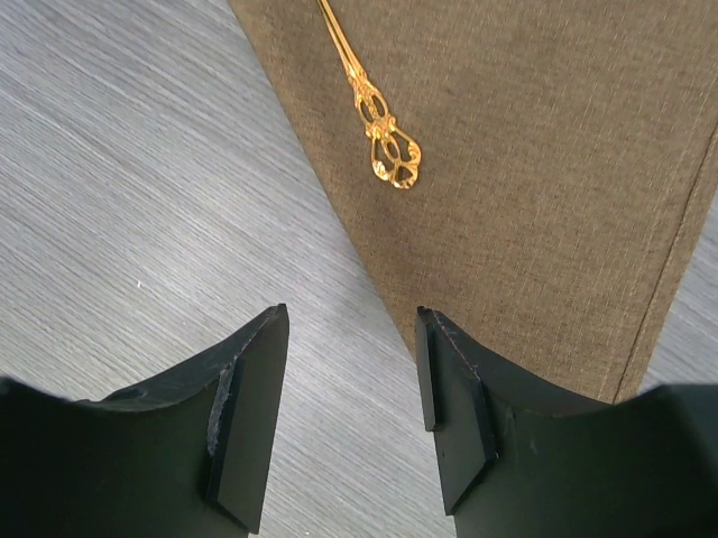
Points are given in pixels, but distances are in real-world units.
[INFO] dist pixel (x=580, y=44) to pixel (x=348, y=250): 155 mm
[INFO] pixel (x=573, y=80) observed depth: 216 mm
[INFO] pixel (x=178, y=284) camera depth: 251 mm
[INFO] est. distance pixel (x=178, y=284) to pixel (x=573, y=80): 236 mm
